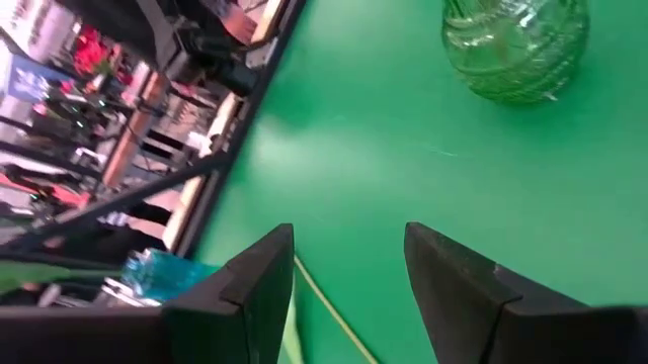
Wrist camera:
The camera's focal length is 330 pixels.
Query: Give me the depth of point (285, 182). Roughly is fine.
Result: Around 17 inches.
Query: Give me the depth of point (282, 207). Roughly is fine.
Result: Around 16 inches.
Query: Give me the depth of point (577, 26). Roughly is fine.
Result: Around 7 inches.
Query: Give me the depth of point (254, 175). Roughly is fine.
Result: Around 19 inches.
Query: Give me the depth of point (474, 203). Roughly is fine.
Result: Around 9 inches.
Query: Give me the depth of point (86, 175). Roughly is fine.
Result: Around 80 inches.
